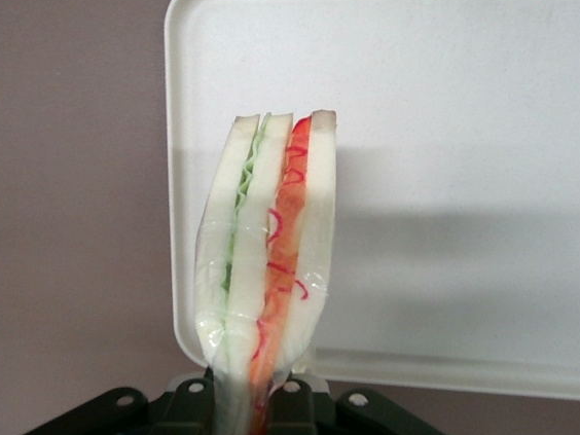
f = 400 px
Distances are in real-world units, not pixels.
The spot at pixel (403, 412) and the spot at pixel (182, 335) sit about 22 centimeters from each other.
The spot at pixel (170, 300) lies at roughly 30 centimeters from the camera.
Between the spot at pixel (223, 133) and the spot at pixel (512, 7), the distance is 19 centimeters.
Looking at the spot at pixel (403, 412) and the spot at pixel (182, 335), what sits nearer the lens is the spot at pixel (403, 412).
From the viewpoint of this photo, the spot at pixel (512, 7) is 24 centimeters away.
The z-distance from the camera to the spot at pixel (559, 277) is 27 centimeters.
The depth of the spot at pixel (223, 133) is 27 centimeters.
